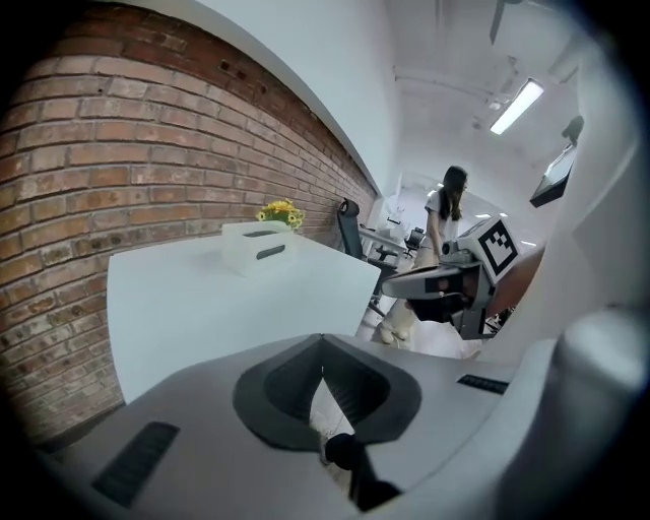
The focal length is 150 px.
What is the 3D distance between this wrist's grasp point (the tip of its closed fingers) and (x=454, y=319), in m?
0.190

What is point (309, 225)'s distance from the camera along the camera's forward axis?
1.156 meters

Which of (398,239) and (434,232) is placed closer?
(434,232)

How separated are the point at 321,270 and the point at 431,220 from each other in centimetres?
111.6

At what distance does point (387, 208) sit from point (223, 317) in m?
3.732

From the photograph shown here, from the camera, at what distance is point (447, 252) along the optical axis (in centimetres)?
19.8

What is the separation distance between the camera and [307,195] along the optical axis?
97.5 centimetres

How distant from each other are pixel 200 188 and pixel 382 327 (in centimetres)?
163.9

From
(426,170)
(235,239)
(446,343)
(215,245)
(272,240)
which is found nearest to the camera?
(235,239)

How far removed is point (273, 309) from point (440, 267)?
0.963 ft

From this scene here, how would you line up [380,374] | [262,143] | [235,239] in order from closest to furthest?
[380,374], [235,239], [262,143]

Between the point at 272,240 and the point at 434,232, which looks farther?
the point at 434,232

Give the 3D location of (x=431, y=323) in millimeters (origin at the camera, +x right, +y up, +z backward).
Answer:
(1439, -827, -1707)

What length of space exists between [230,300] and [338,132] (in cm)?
107.8

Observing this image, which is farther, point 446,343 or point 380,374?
point 446,343

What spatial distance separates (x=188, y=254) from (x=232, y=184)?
321 mm

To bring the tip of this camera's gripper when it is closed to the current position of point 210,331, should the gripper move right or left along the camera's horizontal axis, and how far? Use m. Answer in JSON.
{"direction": "left", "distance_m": 0.181}

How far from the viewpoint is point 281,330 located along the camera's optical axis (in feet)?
0.793

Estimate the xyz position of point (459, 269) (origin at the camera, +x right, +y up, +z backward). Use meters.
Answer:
(0.174, -0.010, -0.157)

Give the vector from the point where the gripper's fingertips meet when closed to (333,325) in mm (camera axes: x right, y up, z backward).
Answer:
(13, -73, -177)

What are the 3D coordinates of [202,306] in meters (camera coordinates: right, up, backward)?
(-0.216, -0.081, -0.229)

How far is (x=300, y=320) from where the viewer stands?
0.277 metres

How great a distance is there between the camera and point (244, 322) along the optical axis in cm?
23.3

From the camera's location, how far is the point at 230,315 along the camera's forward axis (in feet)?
0.770

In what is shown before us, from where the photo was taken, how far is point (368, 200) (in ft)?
8.294

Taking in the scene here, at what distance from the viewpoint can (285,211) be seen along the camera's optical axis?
607mm

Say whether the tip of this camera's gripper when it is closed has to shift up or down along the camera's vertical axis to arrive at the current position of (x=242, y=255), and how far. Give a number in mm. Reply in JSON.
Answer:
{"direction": "up", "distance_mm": 67}
